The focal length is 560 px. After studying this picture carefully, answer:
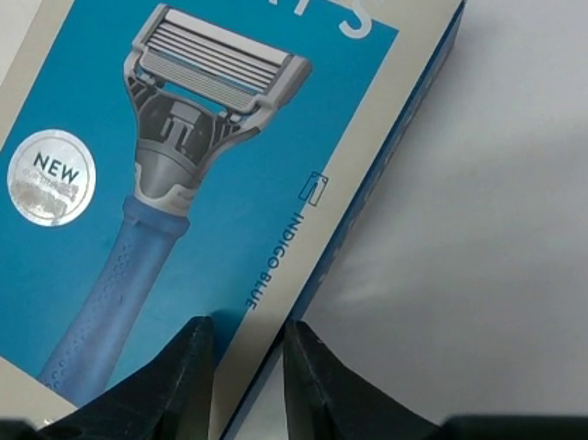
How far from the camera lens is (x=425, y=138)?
0.575 feet

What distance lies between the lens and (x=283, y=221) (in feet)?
0.464

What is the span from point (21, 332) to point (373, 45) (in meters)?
0.123

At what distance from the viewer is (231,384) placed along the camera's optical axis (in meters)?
0.142

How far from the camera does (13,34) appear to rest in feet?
0.661

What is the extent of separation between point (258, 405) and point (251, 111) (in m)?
0.093

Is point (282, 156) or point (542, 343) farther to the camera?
point (542, 343)

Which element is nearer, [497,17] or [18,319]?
[18,319]

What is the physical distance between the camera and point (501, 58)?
0.571 ft

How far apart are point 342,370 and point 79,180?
93 mm

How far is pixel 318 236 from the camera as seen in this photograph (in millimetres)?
140

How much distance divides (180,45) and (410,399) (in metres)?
0.123

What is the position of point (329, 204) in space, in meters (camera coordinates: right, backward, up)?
(0.009, -0.140, 0.004)

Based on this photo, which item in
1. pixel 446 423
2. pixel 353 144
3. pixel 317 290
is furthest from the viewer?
pixel 317 290

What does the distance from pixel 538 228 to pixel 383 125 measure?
0.063m

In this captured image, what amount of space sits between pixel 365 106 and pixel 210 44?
44 mm

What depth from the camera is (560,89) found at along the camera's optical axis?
0.171 metres

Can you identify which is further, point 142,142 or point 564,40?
point 564,40

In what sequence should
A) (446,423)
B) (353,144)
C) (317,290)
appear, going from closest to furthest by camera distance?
(446,423)
(353,144)
(317,290)

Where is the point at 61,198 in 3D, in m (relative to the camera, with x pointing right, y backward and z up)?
(-0.065, -0.152, 0.006)

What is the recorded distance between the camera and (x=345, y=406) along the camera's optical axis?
8.4 cm

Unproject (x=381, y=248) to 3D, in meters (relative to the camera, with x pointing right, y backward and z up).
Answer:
(0.027, -0.174, -0.009)

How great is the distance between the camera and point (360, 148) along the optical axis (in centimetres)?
14.0
